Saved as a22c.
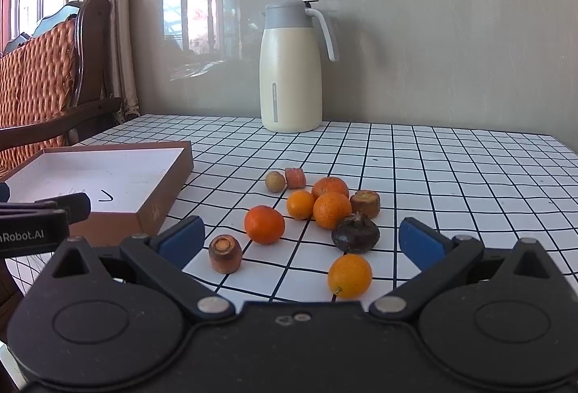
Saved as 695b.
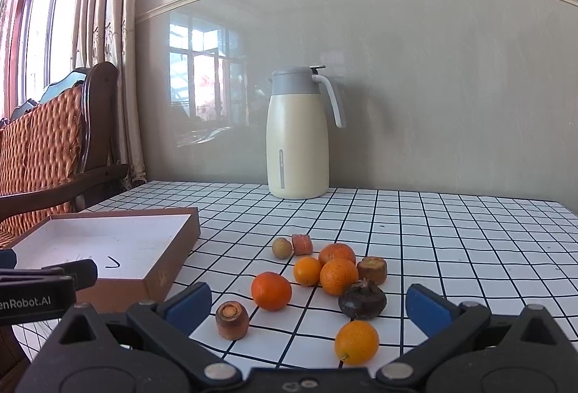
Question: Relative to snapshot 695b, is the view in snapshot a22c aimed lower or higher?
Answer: Lower.

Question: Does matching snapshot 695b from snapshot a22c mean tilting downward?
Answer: No.

